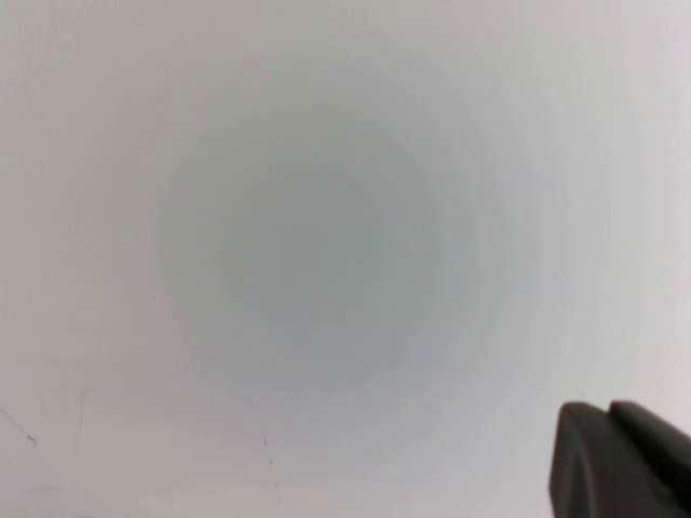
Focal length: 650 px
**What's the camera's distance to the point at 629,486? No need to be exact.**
The camera sees the point at 629,486 at a depth of 3in.

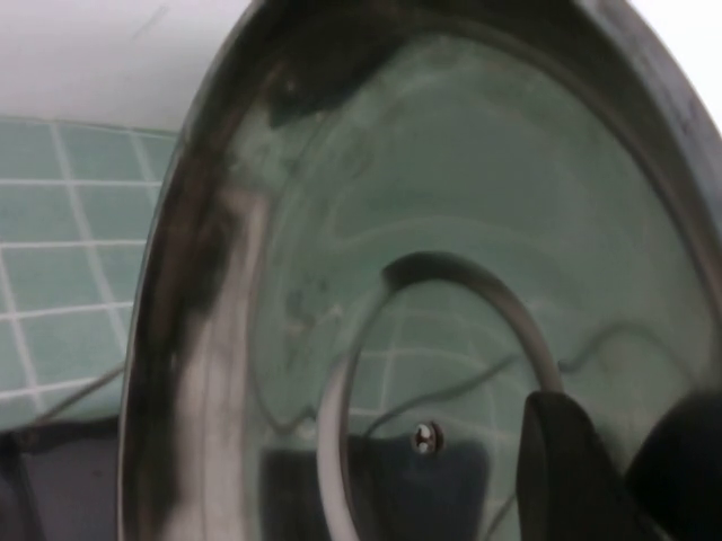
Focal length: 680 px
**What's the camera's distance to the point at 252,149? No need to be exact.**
The camera sees the point at 252,149 at a depth of 8in.

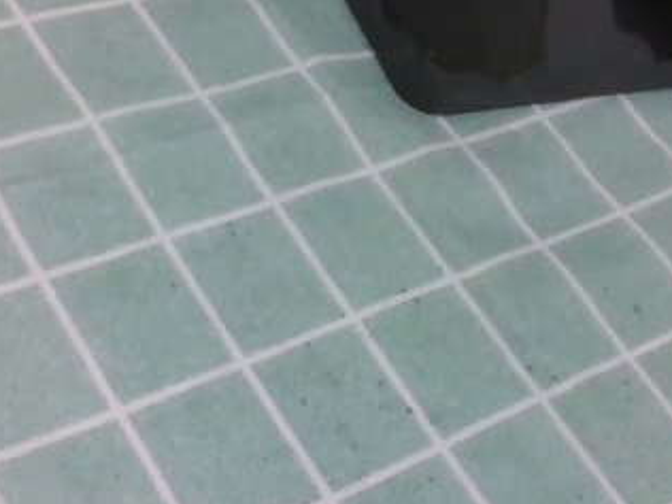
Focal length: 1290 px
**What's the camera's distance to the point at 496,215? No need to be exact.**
The camera sees the point at 496,215 at a depth of 17in.

